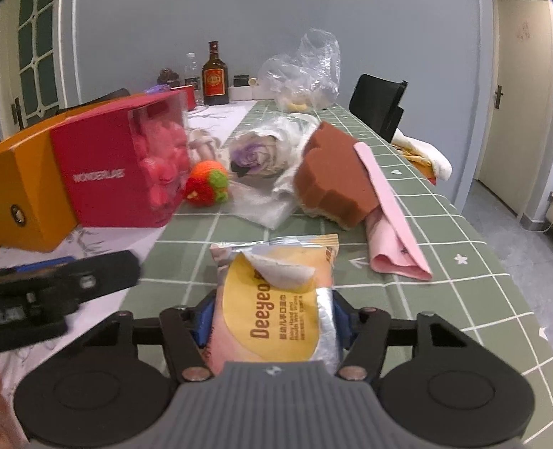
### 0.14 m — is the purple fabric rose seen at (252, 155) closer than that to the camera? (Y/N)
N

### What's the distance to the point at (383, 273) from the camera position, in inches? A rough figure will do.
Estimated at 7 in.

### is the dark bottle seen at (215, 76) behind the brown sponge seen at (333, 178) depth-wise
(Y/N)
Y

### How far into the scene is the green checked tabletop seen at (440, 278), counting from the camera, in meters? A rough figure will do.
Estimated at 0.18 m.

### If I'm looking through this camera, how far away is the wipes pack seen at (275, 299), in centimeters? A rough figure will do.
11 cm from the camera.

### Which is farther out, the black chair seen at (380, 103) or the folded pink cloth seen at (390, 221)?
The black chair.

